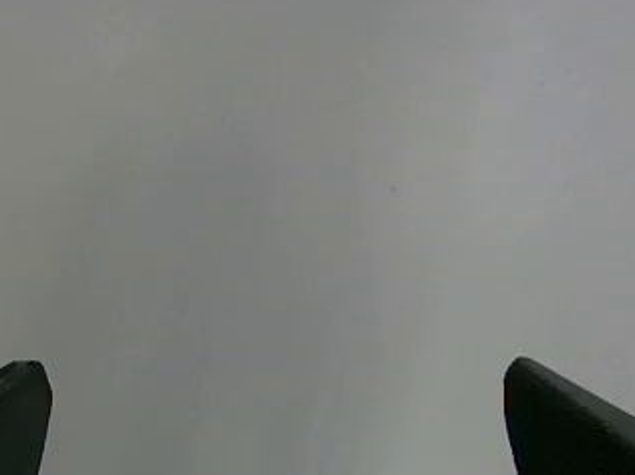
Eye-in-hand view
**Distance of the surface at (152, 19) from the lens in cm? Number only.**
42.4

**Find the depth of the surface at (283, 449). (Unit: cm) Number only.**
37.0

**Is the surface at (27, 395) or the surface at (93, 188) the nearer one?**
surface at (27, 395)

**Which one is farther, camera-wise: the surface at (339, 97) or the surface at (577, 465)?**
surface at (339, 97)

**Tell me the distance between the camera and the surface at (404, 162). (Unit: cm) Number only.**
42.6

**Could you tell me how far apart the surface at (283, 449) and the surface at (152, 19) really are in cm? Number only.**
23.6

